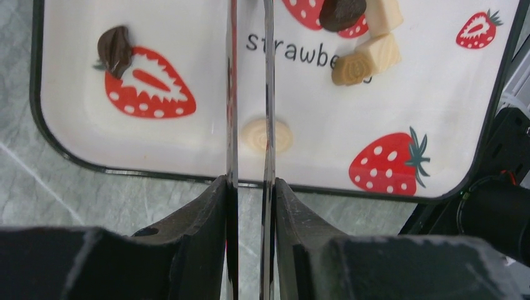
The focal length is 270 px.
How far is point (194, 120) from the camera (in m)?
0.193
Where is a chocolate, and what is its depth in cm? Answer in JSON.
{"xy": [115, 49], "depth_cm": 16.6}
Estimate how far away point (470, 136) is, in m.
0.254
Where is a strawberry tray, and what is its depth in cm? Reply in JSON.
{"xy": [389, 131], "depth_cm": 23.6}
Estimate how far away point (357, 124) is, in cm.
22.7
